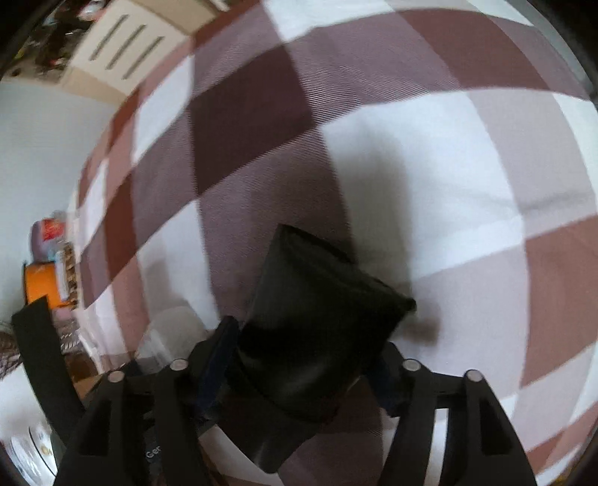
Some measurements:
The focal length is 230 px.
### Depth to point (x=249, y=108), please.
133 mm

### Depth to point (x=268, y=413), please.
93 mm

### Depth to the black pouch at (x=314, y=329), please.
84 mm

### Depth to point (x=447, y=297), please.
95 mm

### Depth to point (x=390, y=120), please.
101 mm

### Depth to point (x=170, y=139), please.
166 mm

